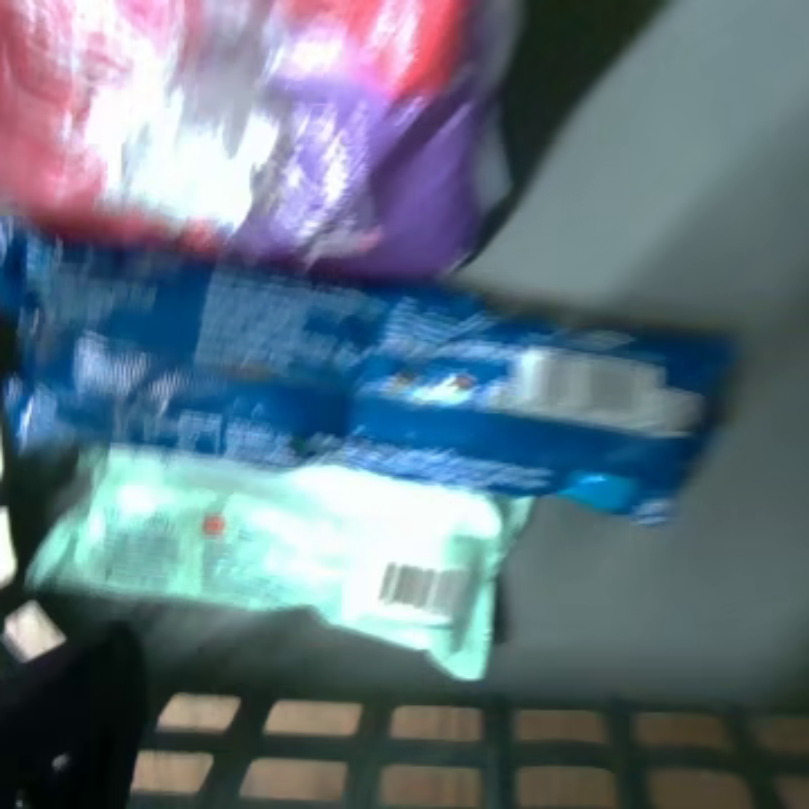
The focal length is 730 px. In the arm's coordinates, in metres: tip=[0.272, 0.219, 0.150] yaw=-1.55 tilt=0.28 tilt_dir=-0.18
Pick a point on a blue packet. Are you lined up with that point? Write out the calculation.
Blue packet: pixel (268, 369)
Spot straight below the gripper: (466, 467)
Error right in the picture ≈ -0.048 m
Error up in the picture ≈ 0.026 m
Picture right, in the arm's axes = (cos(yaw), sin(yaw)) = (cos(-1.55), sin(-1.55)) = (0.021, -1.000)
Picture up, in the arm's axes = (-sin(yaw), cos(yaw)) = (1.000, 0.021)
Move = error right × picture right + error up × picture up = -0.048 × (0.021, -1.000) + 0.026 × (1.000, 0.021) = (0.025, 0.049) m
Target = tip + move = (0.272, 0.219) + (0.025, 0.049) = (0.297, 0.268) m
Distance to move = √(0.025² + 0.049²) = 0.055 m
Lined up (within 0.02 m)? 0.055 ≥ 0.02, so no
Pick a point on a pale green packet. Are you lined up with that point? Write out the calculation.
Pale green packet: pixel (374, 549)
Spot straight below the gripper: (466, 467)
Error right in the picture ≈ -0.026 m
Error up in the picture ≈ -0.025 m
Picture right, in the arm's axes = (cos(yaw), sin(yaw)) = (cos(-1.55), sin(-1.55)) = (0.021, -1.000)
Picture up, in the arm's axes = (-sin(yaw), cos(yaw)) = (1.000, 0.021)
Move = error right × picture right + error up × picture up = -0.026 × (0.021, -1.000) + (-0.025) × (1.000, 0.021) = (-0.026, 0.025) m
Target = tip + move = (0.272, 0.219) + (-0.026, 0.025) = (0.246, 0.244) m
Distance to move = √((-0.026)² + 0.025²) = 0.036 m
Lined up (within 0.02 m)? 0.036 ≥ 0.02, so no
